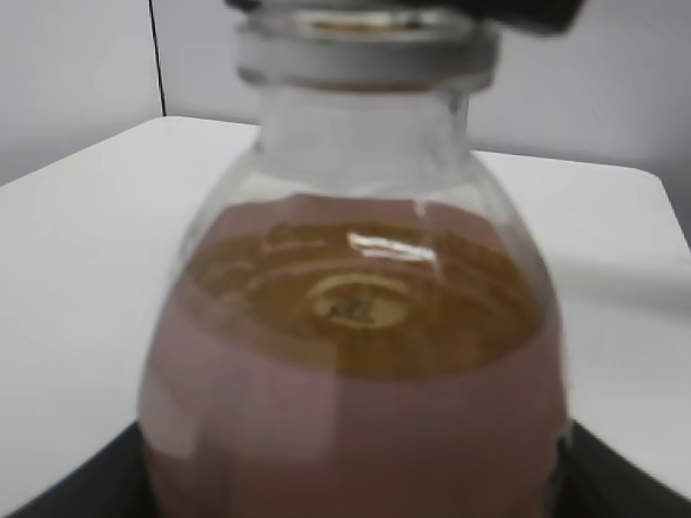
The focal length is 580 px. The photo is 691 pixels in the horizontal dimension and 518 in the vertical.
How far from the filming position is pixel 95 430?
254 mm

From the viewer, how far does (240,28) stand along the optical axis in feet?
2.092

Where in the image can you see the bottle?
(354, 383)

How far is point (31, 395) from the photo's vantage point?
0.892 feet

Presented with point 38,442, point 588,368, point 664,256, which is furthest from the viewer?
point 664,256

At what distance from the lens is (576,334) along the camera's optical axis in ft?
1.096

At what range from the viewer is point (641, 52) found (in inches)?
21.20

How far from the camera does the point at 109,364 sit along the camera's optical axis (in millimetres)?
294

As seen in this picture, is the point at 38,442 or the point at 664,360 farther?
the point at 664,360

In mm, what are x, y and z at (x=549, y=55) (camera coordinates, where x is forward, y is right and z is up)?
(563, 197, 197)

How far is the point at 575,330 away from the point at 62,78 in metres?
0.549

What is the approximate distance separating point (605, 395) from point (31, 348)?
292 millimetres

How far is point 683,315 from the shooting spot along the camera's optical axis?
1.163 ft

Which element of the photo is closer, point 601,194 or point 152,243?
point 152,243

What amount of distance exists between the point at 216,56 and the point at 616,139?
443 millimetres

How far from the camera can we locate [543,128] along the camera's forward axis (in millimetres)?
596

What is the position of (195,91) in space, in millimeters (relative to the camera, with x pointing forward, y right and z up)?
(699, -182, 205)

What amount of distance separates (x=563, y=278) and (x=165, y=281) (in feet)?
0.853
